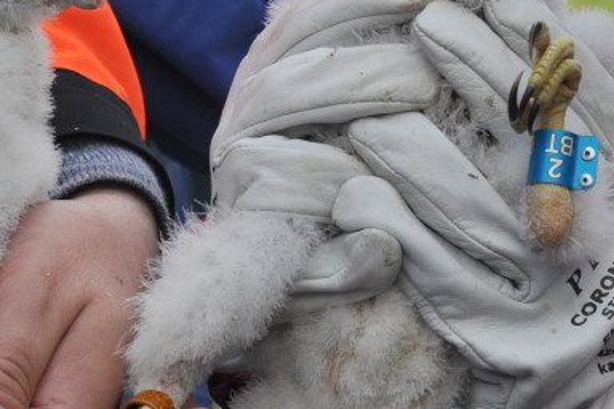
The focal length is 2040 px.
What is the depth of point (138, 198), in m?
0.91
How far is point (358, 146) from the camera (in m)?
0.84
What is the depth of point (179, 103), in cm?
119.6
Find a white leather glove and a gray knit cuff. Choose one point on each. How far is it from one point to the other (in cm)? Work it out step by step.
White leather glove: at (314, 91), depth ~ 84.0 cm
Gray knit cuff: at (111, 173), depth ~ 90.6 cm
Difference across the image ~ 9.5 cm
Depth difference = 90.6 - 84.0 = 6.6 cm
Distance = sqrt(difference across the image**2 + depth difference**2) = sqrt(9.5**2 + 6.6**2) = 11.6 cm
